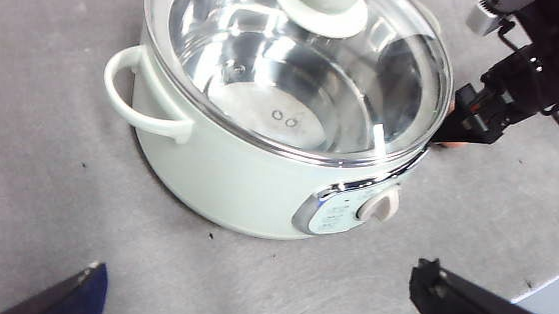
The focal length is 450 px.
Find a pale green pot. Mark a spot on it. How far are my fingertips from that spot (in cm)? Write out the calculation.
Where the fingertips would meet: pixel (261, 276), depth ~ 13.3 cm
Pale green pot: pixel (225, 174), depth ~ 30.9 cm
Forward = object depth - fingertip depth = 30.9 - 13.3 = 17.6 cm
Right of the fingertips ~ -2.4 cm
Down from the fingertips ~ -3.4 cm
Straight-line distance = sqrt(forward**2 + right**2 + down**2) = sqrt(17.6**2 + (-2.4)**2 + (-3.4)**2) = 18.1 cm
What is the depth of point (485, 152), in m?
0.537
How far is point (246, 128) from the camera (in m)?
0.279
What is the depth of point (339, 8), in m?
0.297
